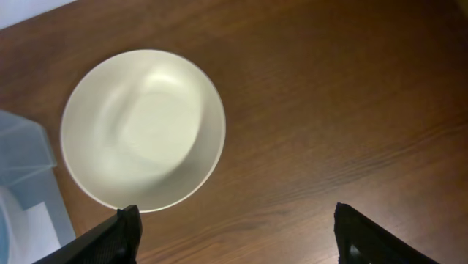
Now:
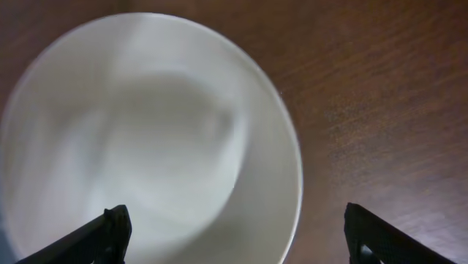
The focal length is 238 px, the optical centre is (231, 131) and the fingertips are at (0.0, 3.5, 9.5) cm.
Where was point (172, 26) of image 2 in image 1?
[173, 58]
